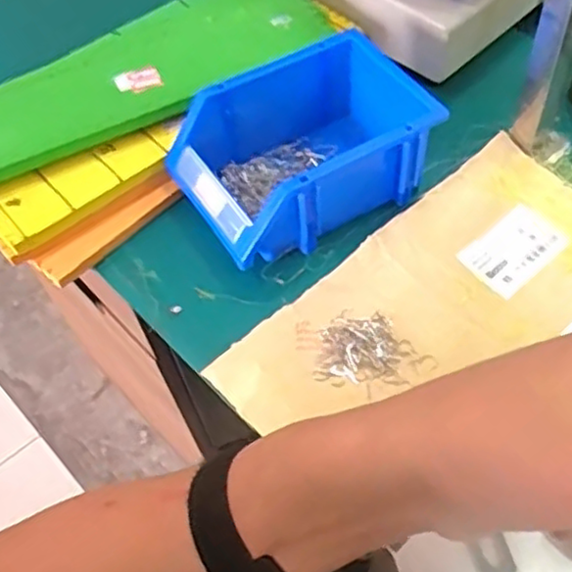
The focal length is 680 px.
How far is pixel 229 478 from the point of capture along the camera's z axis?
0.269 meters

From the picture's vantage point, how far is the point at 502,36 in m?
0.641

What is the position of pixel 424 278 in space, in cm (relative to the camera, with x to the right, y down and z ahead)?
(10.4, -0.5, 50.1)

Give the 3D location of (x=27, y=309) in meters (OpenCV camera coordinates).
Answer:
(-0.549, 0.056, 1.528)

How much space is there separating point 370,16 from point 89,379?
3.191 ft

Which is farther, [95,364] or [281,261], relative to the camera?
[95,364]

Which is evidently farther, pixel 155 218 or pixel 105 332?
pixel 105 332

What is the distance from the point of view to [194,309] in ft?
1.655

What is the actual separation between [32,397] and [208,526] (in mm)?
1172

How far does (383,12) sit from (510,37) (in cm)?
13.9

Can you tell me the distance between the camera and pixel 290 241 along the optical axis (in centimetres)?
51.2

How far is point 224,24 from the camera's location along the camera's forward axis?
2.019ft

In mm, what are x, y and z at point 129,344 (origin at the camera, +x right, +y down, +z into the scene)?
(-300, 116, 1356)

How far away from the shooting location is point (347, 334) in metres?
0.475

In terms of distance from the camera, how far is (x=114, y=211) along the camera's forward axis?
1.791 ft

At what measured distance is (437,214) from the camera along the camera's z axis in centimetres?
53.1

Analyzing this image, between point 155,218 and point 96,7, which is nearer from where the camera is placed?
point 155,218

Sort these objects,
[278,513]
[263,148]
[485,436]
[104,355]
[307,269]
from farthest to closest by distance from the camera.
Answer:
[104,355] → [263,148] → [307,269] → [278,513] → [485,436]

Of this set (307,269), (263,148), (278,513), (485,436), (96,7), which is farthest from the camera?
(96,7)

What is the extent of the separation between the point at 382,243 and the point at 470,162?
115mm

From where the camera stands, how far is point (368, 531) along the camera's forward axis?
0.244 m

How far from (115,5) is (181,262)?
54.1 cm

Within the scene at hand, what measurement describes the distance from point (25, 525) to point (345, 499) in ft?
0.593
